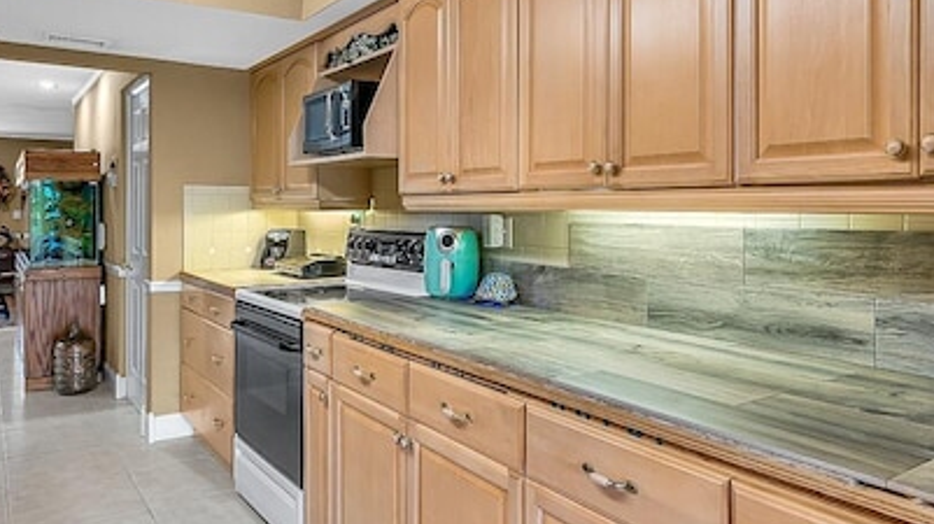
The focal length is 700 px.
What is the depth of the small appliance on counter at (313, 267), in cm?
365.4
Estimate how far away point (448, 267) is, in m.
2.719
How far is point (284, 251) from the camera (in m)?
4.230
